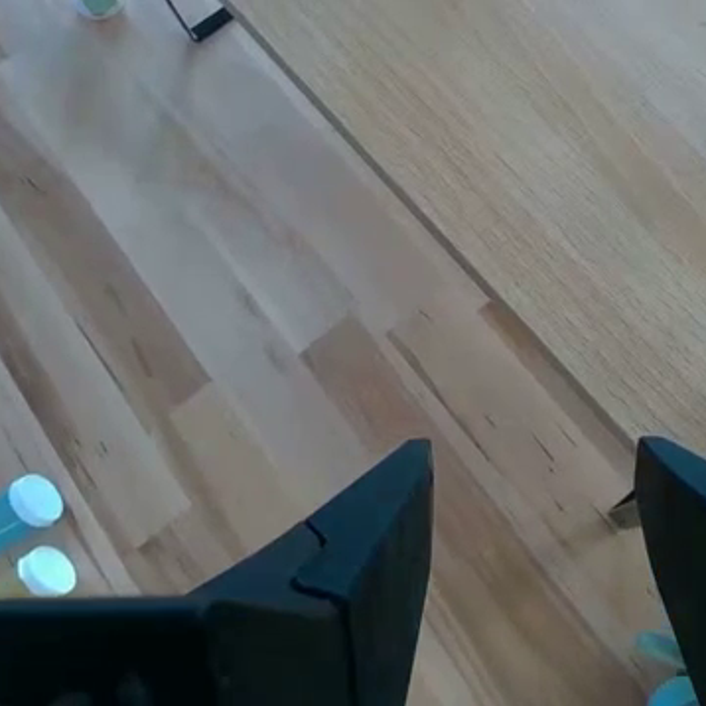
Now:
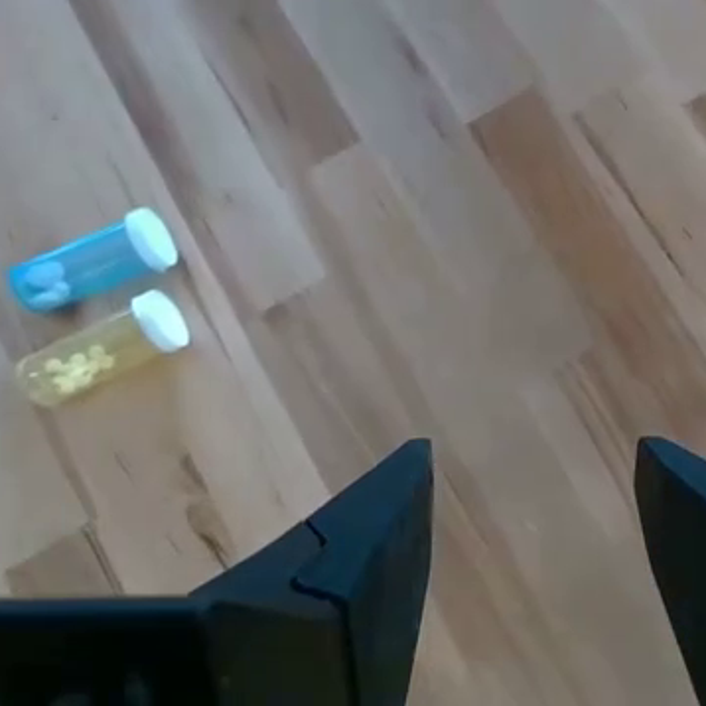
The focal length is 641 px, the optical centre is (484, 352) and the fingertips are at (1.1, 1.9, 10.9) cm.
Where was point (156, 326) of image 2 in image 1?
[39, 582]
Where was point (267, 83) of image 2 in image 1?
[131, 342]
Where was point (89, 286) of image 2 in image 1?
out of view
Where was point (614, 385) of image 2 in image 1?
[443, 572]
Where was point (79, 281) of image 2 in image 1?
out of view
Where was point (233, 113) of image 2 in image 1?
[105, 372]
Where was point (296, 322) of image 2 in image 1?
[167, 549]
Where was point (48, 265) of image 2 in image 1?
out of view
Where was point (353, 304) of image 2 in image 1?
[213, 525]
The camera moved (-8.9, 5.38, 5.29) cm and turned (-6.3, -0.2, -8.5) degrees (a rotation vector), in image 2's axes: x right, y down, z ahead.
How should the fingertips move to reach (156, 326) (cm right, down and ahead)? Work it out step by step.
Match in image 1: (39, 582)
Lens distortion: small
Without the rotation = (39, 582) rotated by (6.3, 0.2, 8.5) degrees = (31, 440)
Parallax in x = 31 - 156 = -125 px
Pixels from centre = 31 - 484 = -453 px
Depth = (focal length * move right - pixels from centre * move ahead) / parallax = (641 * (-8.9) - (-453) * 5.29) / (-125) = (-5704.9 - (-2396.37)) / (-125) = -3308.53 / (-125) = 26.5 cm
Right of the camera = (x - centre x) * depth / focal length = (156 - 484) * 26.5 / 641 = -13.6 cm
Down from the camera = (y - centre y) * depth / focal length = (326 - 352) * 26.5 / 641 = -1.1 cm
From the fingertips = (right, down, depth) - fingertips = (-13.6, -1.1, 26.5) - (1.1, 1.9, 10.9) = (-14.7, -3.0, 15.6) cm
Would the fingertips close on that exact spot? no
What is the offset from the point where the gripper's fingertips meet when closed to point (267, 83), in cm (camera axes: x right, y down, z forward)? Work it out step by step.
Match in image 1: (131, 342)
Lens distortion: small
Without the rotation = (131, 342) rotated by (6.3, 0.2, 8.5) degrees = (140, 219)
Parallax in y = 219 - 83 = 136 px
Pixels from centre = 219 - 352 = -133 px
Depth = (focal length * move down - pixels from centre * move ahead) / parallax = (641 * 5.38 - (-133) * 5.29) / 136 = (3448.58 - (-703.57)) / 136 = 4152.15 / 136 = 30.5 cm
Right of the camera = (x - centre x) * depth / focal length = (267 - 484) * 30.5 / 641 = -10.3 cm
Down from the camera = (y - centre y) * depth / focal length = (83 - 352) * 30.5 / 641 = -12.8 cm
From the fingertips = (right, down, depth) - fingertips = (-10.3, -12.8, 30.5) - (1.1, 1.9, 10.9) = (-11.4, -14.7, 19.6) cm
Would the fingertips close on that exact spot? no
